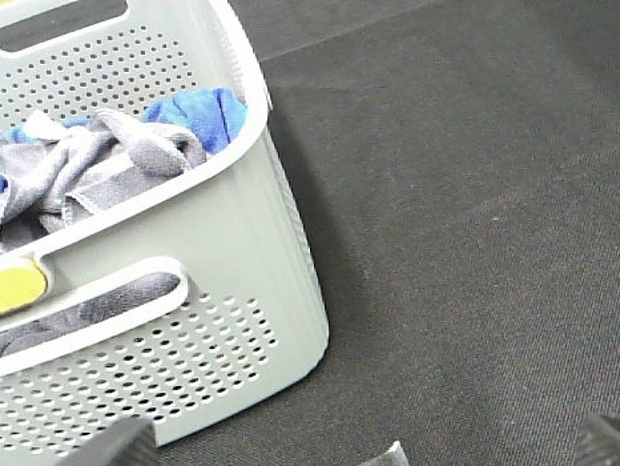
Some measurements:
in the photo, which way should the gripper shift sideways to get out of the way of the grey perforated plastic basket seen at x=204, y=352?
A) left B) right
Answer:
B
In the image, should the grey perforated plastic basket seen at x=204, y=352 move up or down to reach the blue cloth seen at x=213, y=113?
A) up B) down
Answer:
A
If the goal is to move the gripper away from the blue cloth seen at x=213, y=113, is the correct sideways direction left or right?
A) left B) right
Answer:
B
